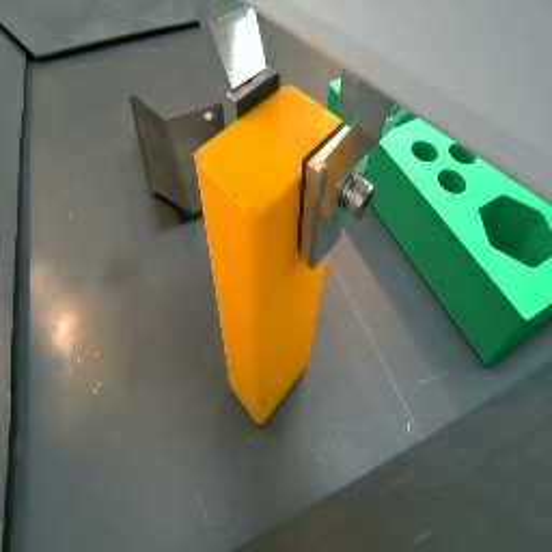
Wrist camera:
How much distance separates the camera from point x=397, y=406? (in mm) around 232 millimetres
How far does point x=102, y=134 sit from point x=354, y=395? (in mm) around 337 millimetres
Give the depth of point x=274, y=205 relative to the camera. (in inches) around 4.7 inches
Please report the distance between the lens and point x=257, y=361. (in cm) around 18.1 centimetres
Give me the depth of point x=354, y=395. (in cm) around 23.6 centimetres
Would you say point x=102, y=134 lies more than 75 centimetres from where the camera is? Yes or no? no
